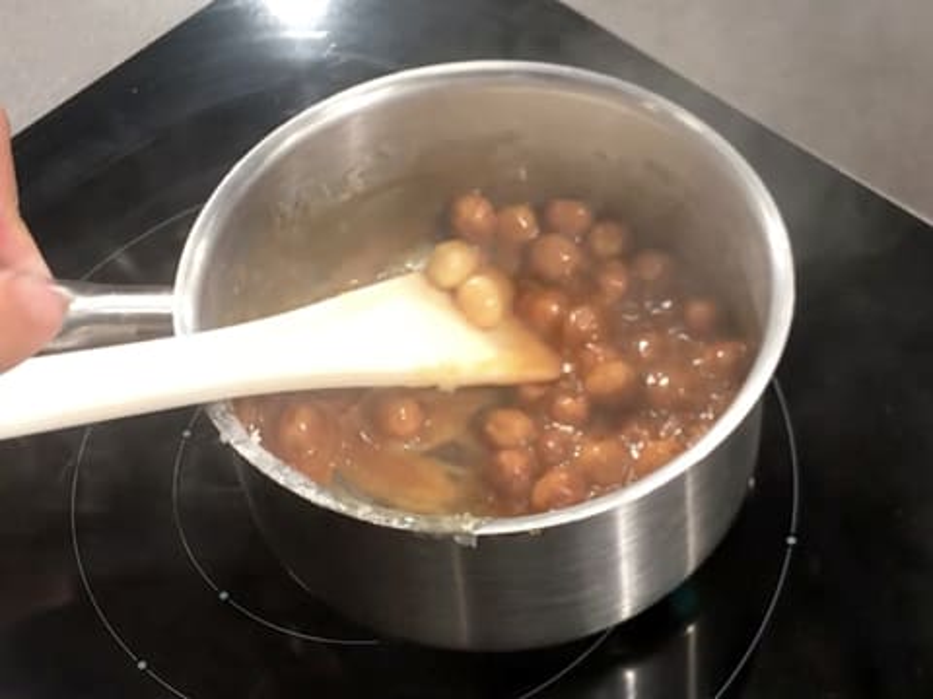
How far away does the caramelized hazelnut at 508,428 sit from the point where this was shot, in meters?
0.535
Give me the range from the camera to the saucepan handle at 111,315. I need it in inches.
20.3
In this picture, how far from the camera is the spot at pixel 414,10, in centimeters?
66.2
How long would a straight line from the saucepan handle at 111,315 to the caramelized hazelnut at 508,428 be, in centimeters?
10.8
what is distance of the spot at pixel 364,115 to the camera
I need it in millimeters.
556
